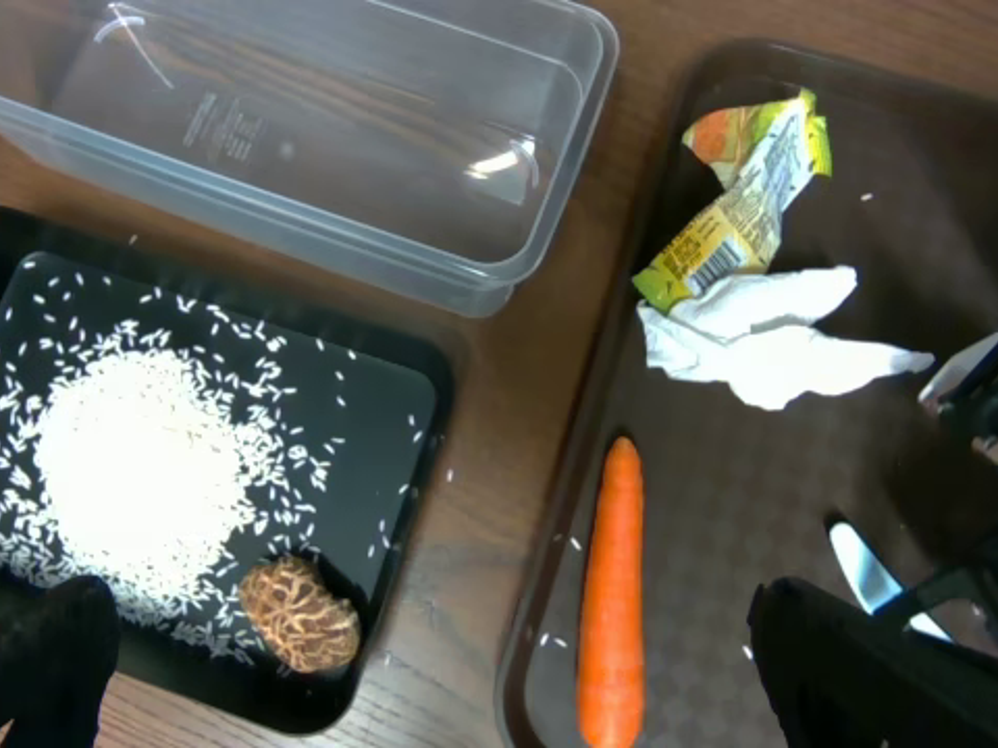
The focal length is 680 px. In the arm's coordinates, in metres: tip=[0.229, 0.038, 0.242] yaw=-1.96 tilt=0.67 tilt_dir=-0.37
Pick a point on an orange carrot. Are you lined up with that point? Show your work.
Orange carrot: at (612, 686)
Spot straight below the gripper: (443, 546)
Offset right in the image ≈ 0.076 m
Offset up in the image ≈ -0.059 m
Image right, in the arm's axes = (cos(yaw), sin(yaw)) = (cos(-1.96), sin(-1.96)) = (-0.379, -0.925)
Image up, in the arm's axes = (-sin(yaw), cos(yaw)) = (0.925, -0.379)
Move = offset right × image right + offset up × image up = 0.076 × (-0.379, -0.925) + (-0.059) × (0.925, -0.379) = (-0.083, -0.048) m
Goal = tip + move = (0.229, 0.038) + (-0.083, -0.048) = (0.146, -0.010) m
Distance to move = √((-0.083)² + (-0.048)²) = 0.096 m
Lined up (within 0.02 m)? 0.096 ≥ 0.02, so no
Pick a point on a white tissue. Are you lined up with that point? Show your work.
White tissue: at (737, 339)
Spot straight below the gripper: (443, 546)
Offset right in the image ≈ 0.142 m
Offset up in the image ≈ 0.100 m
Image right, in the arm's axes = (cos(yaw), sin(yaw)) = (cos(-1.96), sin(-1.96)) = (-0.379, -0.925)
Image up, in the arm's axes = (-sin(yaw), cos(yaw)) = (0.925, -0.379)
Move = offset right × image right + offset up × image up = 0.142 × (-0.379, -0.925) + 0.100 × (0.925, -0.379) = (0.039, -0.169) m
Goal = tip + move = (0.229, 0.038) + (0.039, -0.169) = (0.268, -0.131) m
Distance to move = √(0.039² + (-0.169)²) = 0.173 m
Lined up (within 0.02 m)? 0.173 ≥ 0.02, so no
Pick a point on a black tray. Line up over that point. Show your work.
Black tray: at (294, 703)
Spot straight below the gripper: (443, 546)
Offset right in the image ≈ -0.070 m
Offset up in the image ≈ -0.073 m
Image right, in the arm's axes = (cos(yaw), sin(yaw)) = (cos(-1.96), sin(-1.96)) = (-0.379, -0.925)
Image up, in the arm's axes = (-sin(yaw), cos(yaw)) = (0.925, -0.379)
Move = offset right × image right + offset up × image up = -0.070 × (-0.379, -0.925) + (-0.073) × (0.925, -0.379) = (-0.041, 0.092) m
Goal = tip + move = (0.229, 0.038) + (-0.041, 0.092) = (0.188, 0.130) m
Distance to move = √((-0.041)² + 0.092²) = 0.101 m
Lined up before moving (within 0.02 m)? 0.101 ≥ 0.02, so no
